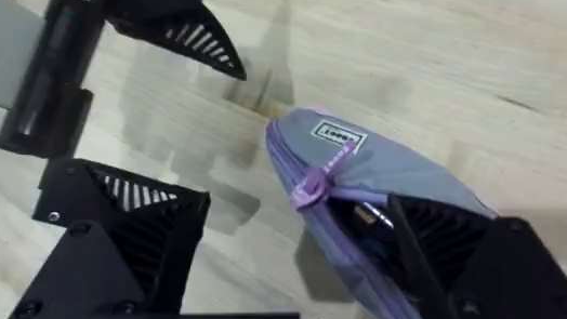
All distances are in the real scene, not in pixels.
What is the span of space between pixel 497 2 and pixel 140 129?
1.218 ft

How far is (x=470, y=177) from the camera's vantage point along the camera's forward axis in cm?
31.0

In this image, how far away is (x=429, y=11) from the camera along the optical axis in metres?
0.34

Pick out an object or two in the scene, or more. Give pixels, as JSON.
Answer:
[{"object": "metallic glint", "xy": [385, 220]}]

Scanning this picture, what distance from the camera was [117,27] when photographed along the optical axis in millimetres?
275

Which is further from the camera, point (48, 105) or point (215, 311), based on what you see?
point (215, 311)

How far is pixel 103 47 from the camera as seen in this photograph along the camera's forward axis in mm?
491

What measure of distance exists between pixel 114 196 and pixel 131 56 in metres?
0.26

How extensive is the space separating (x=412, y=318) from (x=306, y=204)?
0.09 metres

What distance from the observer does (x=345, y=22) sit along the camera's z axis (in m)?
0.37

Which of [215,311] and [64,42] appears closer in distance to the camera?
[64,42]

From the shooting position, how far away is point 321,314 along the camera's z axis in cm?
33.8

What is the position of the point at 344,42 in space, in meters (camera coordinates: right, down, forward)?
(0.057, -0.109, 0.371)

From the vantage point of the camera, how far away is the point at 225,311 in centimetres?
37.2

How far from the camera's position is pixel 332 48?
374mm

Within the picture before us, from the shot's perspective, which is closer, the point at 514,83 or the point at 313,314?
the point at 514,83

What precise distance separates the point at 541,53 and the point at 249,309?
0.33 meters

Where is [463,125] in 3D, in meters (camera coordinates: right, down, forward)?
(0.146, -0.027, 0.318)
